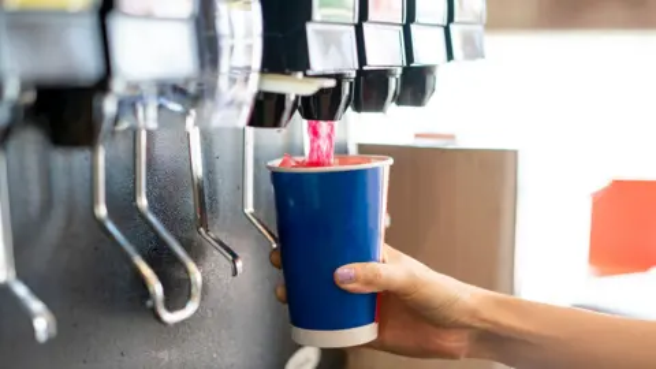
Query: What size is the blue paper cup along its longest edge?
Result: 0.134 m
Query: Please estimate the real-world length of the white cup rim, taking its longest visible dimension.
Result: 0.089 m
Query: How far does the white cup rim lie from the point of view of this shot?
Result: 0.932 m
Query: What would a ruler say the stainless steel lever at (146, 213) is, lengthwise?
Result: 0.142 m
